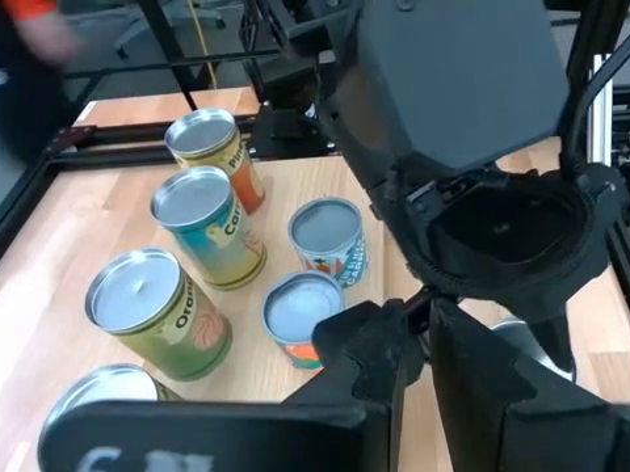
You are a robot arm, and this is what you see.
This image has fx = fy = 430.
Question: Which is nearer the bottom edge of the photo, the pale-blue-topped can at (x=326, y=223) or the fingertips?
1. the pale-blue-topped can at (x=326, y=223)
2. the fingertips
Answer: 2

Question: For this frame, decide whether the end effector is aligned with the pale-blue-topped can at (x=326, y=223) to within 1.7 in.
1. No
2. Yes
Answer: 1

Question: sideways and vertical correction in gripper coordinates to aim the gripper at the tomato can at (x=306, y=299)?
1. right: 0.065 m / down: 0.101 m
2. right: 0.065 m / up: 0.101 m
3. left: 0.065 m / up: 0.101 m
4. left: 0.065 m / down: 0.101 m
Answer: 4

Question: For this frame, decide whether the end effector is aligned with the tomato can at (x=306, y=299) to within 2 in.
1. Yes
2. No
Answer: 2

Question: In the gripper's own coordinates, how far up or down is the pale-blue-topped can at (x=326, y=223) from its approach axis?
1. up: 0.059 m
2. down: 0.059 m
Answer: 2

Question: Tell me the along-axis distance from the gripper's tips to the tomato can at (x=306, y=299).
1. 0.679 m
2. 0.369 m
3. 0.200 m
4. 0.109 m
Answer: 3

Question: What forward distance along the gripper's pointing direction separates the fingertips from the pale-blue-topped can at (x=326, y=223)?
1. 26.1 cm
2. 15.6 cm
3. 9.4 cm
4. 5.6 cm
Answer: 1

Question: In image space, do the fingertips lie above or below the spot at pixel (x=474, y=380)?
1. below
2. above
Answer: 2

